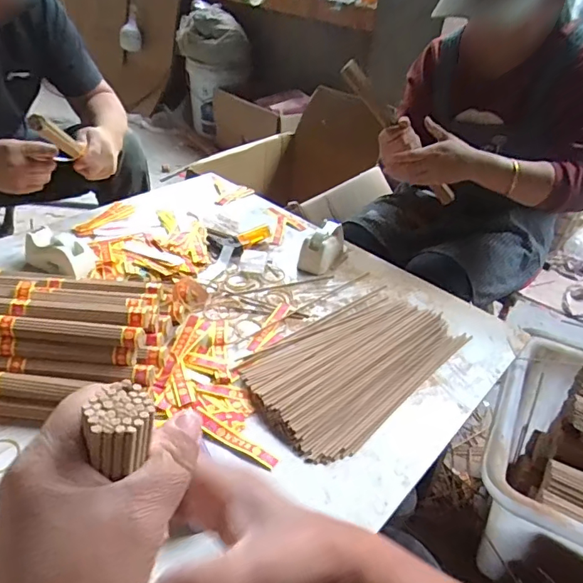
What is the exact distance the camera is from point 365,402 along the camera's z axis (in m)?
0.632

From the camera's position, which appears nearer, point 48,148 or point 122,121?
point 48,148

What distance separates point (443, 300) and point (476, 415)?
0.498m

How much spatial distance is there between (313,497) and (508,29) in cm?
86.5

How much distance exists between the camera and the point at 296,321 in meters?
0.768

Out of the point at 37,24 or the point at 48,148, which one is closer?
the point at 48,148

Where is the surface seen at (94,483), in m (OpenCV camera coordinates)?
(-0.072, 0.070, 0.179)

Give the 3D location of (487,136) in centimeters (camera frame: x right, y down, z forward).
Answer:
(40.2, -31.7, 100.9)

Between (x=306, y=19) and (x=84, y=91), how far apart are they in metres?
1.310

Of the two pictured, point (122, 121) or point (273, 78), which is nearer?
point (122, 121)

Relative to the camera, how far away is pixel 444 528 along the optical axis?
95.0 cm

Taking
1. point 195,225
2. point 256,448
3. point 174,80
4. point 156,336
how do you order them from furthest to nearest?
point 174,80 > point 195,225 > point 156,336 > point 256,448

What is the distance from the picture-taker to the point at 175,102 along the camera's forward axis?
8.092 ft

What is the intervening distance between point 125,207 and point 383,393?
0.671 m

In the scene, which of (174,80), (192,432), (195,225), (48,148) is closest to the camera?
(192,432)

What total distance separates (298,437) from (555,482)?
48.1cm

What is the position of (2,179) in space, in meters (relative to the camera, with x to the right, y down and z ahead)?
(-0.478, -0.185, 0.813)

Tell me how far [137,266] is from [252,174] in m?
0.632

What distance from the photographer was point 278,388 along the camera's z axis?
62.6 centimetres

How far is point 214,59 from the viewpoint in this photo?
2.172m

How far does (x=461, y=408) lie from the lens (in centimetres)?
65.9

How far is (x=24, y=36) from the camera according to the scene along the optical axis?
3.250ft

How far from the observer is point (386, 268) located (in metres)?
0.911
